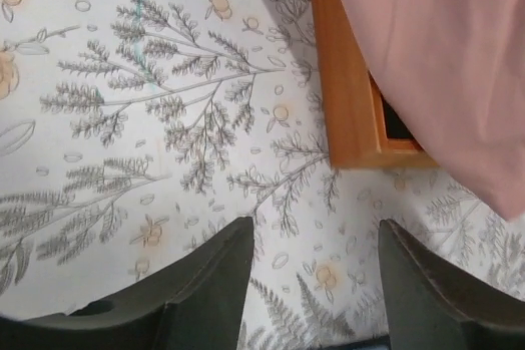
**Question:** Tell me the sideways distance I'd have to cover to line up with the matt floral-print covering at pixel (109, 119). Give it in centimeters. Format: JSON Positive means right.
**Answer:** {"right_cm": -9.8}

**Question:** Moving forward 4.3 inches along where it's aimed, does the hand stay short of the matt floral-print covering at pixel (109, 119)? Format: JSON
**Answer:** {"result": false}

